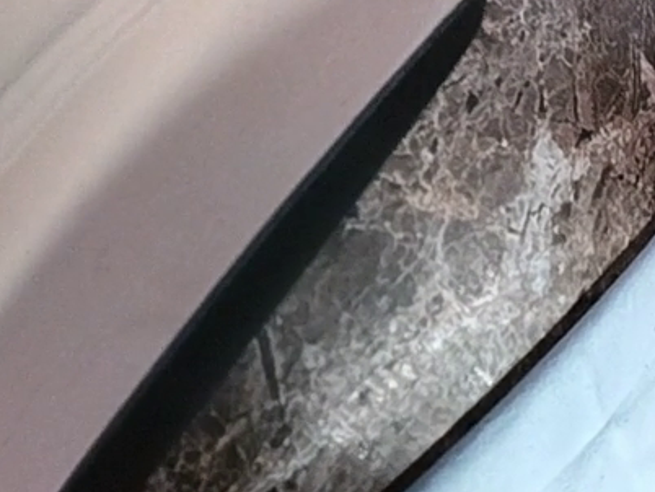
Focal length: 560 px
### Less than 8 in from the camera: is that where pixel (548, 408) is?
yes

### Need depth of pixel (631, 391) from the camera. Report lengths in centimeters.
12.8 cm

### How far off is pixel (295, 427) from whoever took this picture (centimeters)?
10.6 cm

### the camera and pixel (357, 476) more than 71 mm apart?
yes

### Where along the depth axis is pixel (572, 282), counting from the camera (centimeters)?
12.7 cm

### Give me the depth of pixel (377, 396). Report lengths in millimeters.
111 mm

